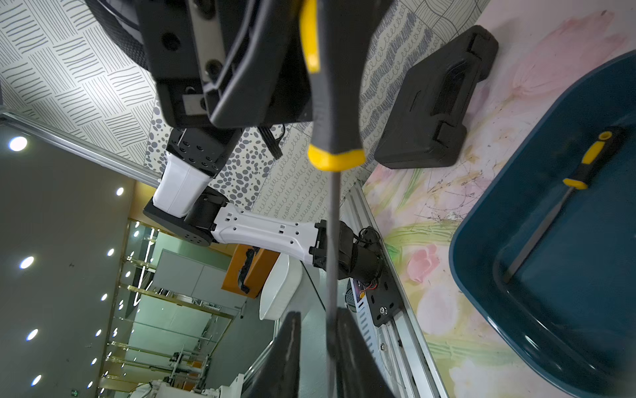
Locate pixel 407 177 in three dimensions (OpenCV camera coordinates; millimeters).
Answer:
(207, -36, 496)

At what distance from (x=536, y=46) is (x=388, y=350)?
496mm

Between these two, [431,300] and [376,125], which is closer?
[431,300]

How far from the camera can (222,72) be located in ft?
0.249

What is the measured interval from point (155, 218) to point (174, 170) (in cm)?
14.2

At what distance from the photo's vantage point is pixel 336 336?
8.2 centimetres

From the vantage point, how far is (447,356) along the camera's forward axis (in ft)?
0.935

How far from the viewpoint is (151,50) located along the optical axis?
0.306 ft

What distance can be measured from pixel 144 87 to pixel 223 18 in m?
0.652

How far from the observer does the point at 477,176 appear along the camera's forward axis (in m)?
0.342

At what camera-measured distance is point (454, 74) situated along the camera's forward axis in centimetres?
40.8

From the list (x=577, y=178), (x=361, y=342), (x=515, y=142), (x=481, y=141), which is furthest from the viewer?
(x=481, y=141)

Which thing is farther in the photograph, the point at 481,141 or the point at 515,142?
the point at 481,141

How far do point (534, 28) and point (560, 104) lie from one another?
0.768ft

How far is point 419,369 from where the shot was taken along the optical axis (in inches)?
12.08

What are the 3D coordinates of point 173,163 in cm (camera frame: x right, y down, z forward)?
(-17.3, -3.6, 27.3)

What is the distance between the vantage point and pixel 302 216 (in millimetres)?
780
